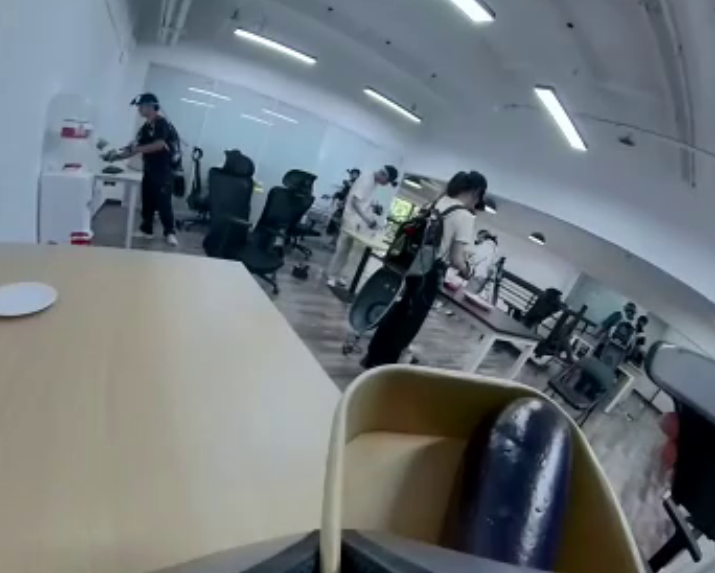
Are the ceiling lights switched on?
Yes, they are on.
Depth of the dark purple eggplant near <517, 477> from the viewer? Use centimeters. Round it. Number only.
12
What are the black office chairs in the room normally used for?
Sitting on while working
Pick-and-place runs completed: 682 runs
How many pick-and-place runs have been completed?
682 runs have been completed.
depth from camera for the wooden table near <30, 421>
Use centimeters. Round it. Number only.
23
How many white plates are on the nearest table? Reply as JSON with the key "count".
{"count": 1}
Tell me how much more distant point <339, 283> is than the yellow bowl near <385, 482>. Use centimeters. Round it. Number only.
375
